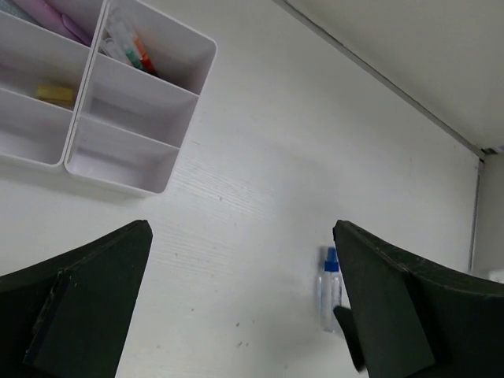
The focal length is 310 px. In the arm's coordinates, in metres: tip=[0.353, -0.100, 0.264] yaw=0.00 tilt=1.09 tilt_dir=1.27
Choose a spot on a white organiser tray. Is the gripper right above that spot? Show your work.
White organiser tray: at (121, 135)
Spot straight below the gripper: (145, 230)
Error right in the image ≈ -0.039 m
Error up in the image ≈ 0.090 m
Image right, in the arm's axes = (cos(yaw), sin(yaw)) = (cos(0.00), sin(0.00)) = (1.000, 0.000)
Image up, in the arm's axes = (-sin(yaw), cos(yaw)) = (0.000, 1.000)
Move = error right × image right + error up × image up = -0.039 × (1.000, 0.000) + 0.090 × (0.000, 1.000) = (-0.039, 0.090) m
Goal = tip + move = (0.353, -0.100) + (-0.039, 0.090) = (0.314, -0.010) m
Length of the move = √((-0.039)² + 0.090²) = 0.098 m
Lined up (within 0.02 m)? 0.098 ≥ 0.02, so no
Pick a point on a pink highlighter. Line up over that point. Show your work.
Pink highlighter: at (58, 23)
Spot straight below the gripper: (145, 230)
Error right in the image ≈ -0.097 m
Error up in the image ≈ 0.185 m
Image right, in the arm's axes = (cos(yaw), sin(yaw)) = (cos(0.00), sin(0.00)) = (1.000, 0.000)
Image up, in the arm's axes = (-sin(yaw), cos(yaw)) = (0.000, 1.000)
Move = error right × image right + error up × image up = -0.097 × (1.000, 0.000) + 0.185 × (0.000, 1.000) = (-0.097, 0.185) m
Goal = tip + move = (0.353, -0.100) + (-0.097, 0.185) = (0.256, 0.085) m
Length of the move = √((-0.097)² + 0.185²) = 0.209 m
Lined up before the move (within 0.02 m)? 0.209 ≥ 0.02, so no
